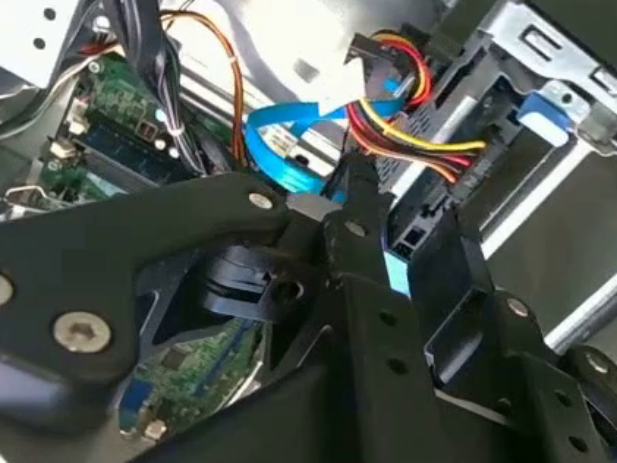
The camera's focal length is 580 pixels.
Q: Quick one: pixel <22, 98> or pixel <156, 191>, which is farther out from the camera?
A: pixel <22, 98>
Q: How far does the camera sit from pixel <172, 410>?
A: about 46.8 centimeters
Q: Work out how far pixel <422, 28> is from the camera's viewpoint.
A: about 31.9 centimeters
Q: what depth is pixel <449, 122> at
A: about 19.5 centimeters
Q: What's the depth to pixel <74, 296>?
A: about 7.3 centimeters
Q: At what distance from the camera does pixel <81, 227> appear?
A: about 8.5 centimeters
Q: Q: distance between pixel <156, 191> and pixel <422, 28>?
A: about 25.9 centimeters
